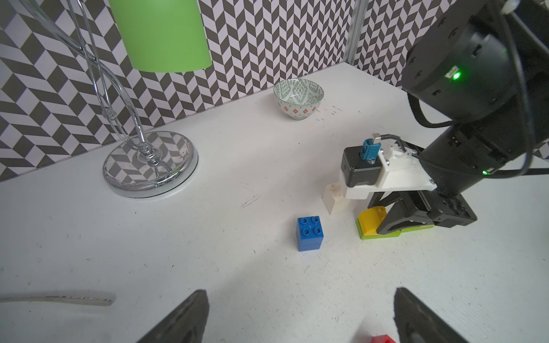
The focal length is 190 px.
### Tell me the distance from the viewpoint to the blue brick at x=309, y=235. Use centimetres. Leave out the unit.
26

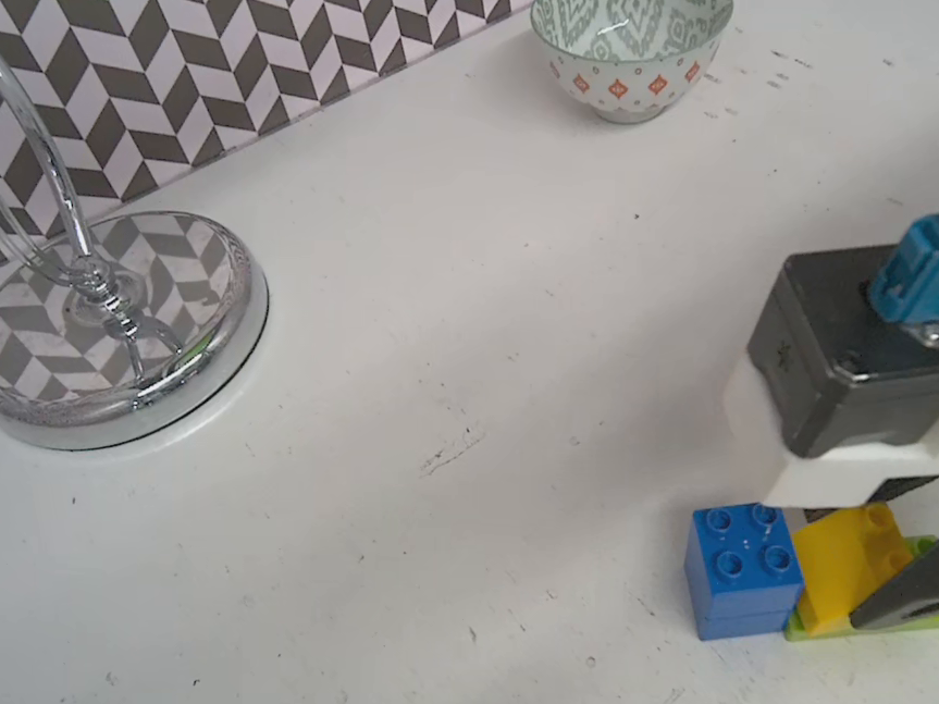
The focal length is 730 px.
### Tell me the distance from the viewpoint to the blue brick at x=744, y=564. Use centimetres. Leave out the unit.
25

